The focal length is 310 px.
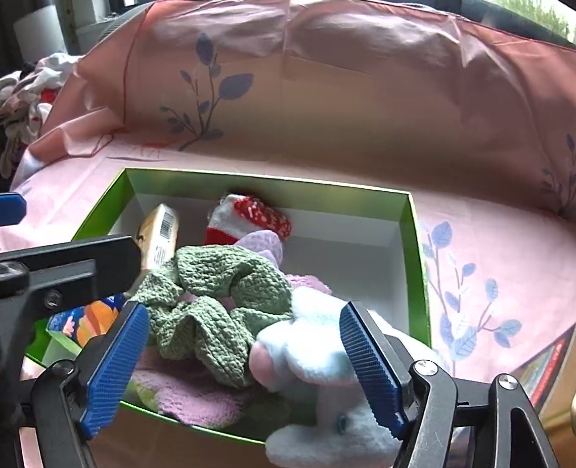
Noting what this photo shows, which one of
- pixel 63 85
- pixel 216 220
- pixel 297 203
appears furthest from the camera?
pixel 63 85

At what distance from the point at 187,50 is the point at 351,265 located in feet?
1.217

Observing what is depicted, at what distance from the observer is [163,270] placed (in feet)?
0.646

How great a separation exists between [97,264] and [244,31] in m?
0.409

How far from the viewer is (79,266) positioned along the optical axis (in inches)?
2.70

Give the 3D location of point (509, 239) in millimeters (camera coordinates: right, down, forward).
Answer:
(273, 9, 311)

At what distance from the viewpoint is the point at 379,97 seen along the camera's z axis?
36.4 cm

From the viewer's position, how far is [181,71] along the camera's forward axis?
40.1cm

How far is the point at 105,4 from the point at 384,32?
44.70 inches

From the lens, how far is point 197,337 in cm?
15.3

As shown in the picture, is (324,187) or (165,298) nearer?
(165,298)

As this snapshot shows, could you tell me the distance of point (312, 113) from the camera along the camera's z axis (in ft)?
1.295

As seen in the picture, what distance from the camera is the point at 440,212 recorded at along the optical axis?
341 millimetres

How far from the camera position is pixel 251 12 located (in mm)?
370

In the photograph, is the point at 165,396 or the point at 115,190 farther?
the point at 115,190

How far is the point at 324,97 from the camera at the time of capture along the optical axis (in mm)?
379

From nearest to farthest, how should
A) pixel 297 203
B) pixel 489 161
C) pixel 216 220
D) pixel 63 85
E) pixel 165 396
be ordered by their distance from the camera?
pixel 165 396
pixel 216 220
pixel 297 203
pixel 489 161
pixel 63 85

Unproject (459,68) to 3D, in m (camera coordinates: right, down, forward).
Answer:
(0.237, -0.213, 0.328)

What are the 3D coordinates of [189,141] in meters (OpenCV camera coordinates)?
(-0.144, -0.137, 0.432)

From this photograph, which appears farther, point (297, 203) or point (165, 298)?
point (297, 203)

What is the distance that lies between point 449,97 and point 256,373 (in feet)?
1.290

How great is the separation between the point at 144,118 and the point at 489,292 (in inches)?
21.56

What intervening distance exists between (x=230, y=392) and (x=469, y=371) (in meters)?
0.200
